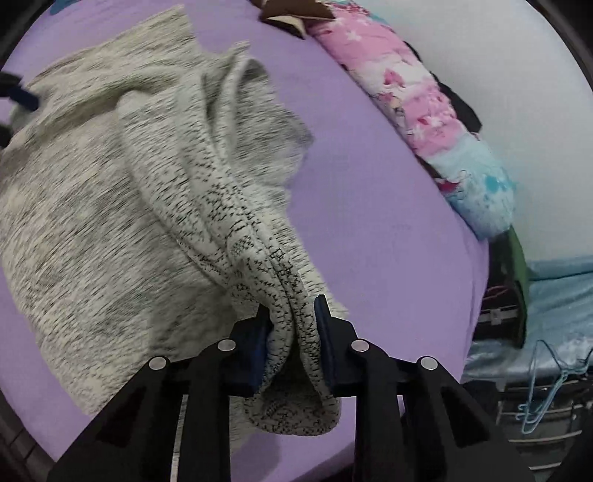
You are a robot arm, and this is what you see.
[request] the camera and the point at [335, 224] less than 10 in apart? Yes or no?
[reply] no
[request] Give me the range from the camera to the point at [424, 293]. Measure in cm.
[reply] about 39.6 cm
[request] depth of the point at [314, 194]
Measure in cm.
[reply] about 33.6 cm
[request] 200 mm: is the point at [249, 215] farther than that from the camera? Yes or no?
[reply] no
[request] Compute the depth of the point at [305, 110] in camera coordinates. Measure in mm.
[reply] about 379 mm
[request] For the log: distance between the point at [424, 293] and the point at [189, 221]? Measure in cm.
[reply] about 44.0 cm
